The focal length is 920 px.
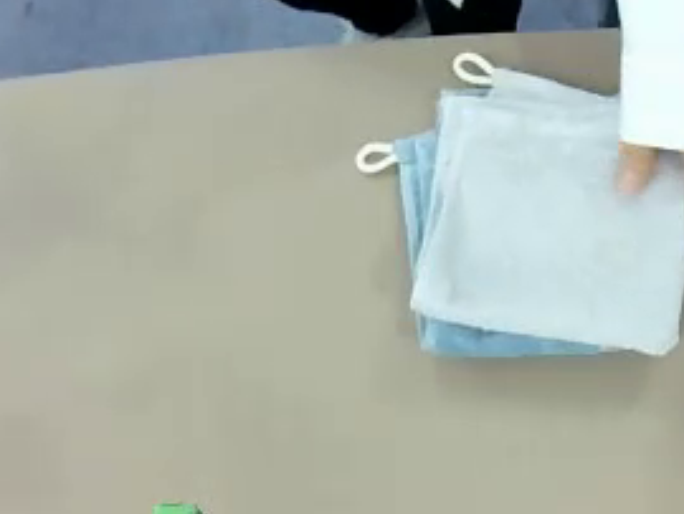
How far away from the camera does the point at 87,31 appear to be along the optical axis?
191.7 centimetres

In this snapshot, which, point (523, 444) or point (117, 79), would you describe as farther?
point (117, 79)

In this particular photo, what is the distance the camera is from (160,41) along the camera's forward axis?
1852mm

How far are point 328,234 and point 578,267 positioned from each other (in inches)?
7.23

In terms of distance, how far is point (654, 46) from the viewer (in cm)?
51.3

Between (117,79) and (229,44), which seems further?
(229,44)

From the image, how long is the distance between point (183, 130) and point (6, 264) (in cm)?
18.6

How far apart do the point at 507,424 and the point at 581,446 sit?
0.051 metres

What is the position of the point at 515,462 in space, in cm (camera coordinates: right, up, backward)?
(11.2, -13.4, -58.3)

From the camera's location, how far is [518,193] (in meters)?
0.612

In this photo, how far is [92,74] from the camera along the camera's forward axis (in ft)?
2.502

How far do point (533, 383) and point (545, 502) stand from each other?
8.0 centimetres

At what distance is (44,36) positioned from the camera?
6.390ft

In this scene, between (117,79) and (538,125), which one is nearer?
(538,125)

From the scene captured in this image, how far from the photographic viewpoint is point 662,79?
0.516 meters

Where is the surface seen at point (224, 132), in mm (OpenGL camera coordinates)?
(-93, 97, -710)

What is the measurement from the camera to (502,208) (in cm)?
61.2
